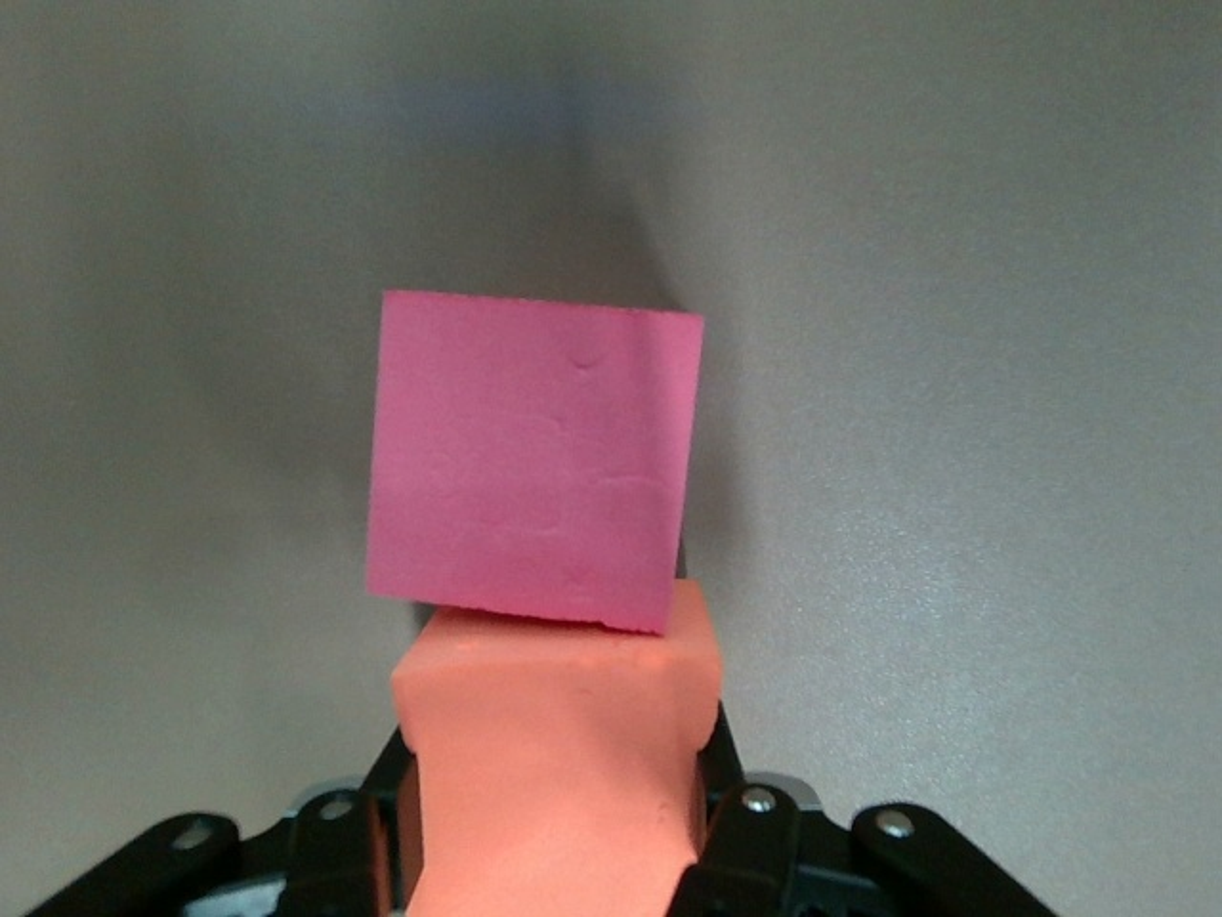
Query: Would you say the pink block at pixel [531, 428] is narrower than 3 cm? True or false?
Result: false
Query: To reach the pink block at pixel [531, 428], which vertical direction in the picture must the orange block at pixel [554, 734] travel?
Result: up
